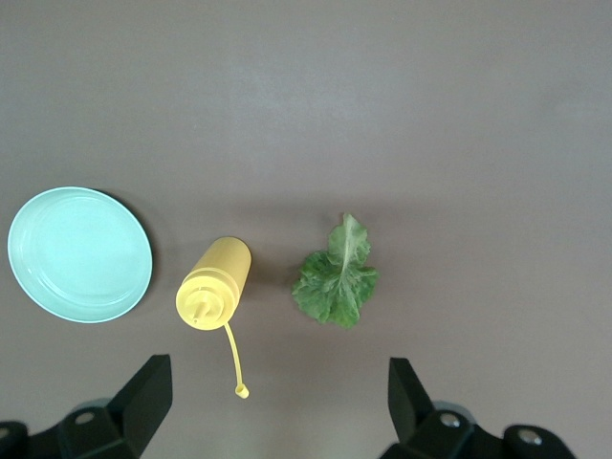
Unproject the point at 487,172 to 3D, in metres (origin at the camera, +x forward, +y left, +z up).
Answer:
(0.521, -0.253, 0.083)

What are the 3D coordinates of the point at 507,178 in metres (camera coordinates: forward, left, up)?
(0.523, -0.283, 0.075)

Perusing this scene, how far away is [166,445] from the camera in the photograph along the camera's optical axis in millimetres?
618

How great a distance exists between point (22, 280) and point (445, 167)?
0.62 m

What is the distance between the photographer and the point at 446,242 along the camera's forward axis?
54.3 cm

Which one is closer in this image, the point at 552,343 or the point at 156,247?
the point at 156,247

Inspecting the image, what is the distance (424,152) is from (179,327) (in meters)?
0.45

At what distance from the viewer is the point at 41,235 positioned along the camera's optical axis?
52.3 cm

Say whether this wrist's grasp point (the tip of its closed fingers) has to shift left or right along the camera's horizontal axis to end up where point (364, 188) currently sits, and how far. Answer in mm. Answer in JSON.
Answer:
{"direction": "right", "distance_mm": 91}

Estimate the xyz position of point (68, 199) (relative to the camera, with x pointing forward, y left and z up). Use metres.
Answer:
(0.510, 0.333, 0.044)

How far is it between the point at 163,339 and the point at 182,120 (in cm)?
33.2

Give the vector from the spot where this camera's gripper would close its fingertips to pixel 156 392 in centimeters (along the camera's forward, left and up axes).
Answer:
(-2.8, 4.5, 0.0)

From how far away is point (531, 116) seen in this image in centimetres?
50.4

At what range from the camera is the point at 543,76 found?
492 millimetres

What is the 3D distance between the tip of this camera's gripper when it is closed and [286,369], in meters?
0.46

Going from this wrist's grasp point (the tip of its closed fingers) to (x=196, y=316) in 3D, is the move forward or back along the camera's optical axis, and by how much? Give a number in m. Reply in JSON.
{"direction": "forward", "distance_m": 0.194}

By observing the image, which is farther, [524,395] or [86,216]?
[524,395]

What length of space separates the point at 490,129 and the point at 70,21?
57.3 centimetres

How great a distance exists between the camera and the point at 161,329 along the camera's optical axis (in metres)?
0.57

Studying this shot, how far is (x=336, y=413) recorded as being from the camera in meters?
0.61

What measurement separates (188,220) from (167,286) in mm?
108

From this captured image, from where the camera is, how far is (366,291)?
55.6cm

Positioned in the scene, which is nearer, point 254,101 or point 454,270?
point 254,101

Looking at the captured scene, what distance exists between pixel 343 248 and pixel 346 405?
276 millimetres

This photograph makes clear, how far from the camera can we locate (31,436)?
0.10 meters
